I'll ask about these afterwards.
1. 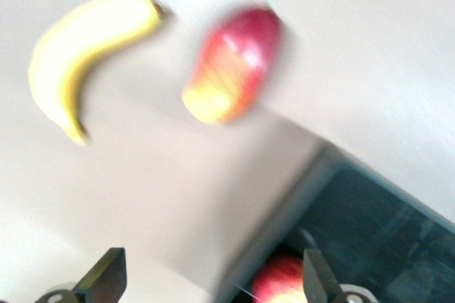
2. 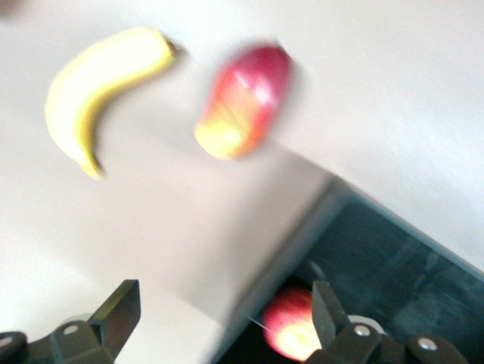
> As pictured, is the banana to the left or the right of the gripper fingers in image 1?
Left.
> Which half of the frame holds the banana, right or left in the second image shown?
Left.
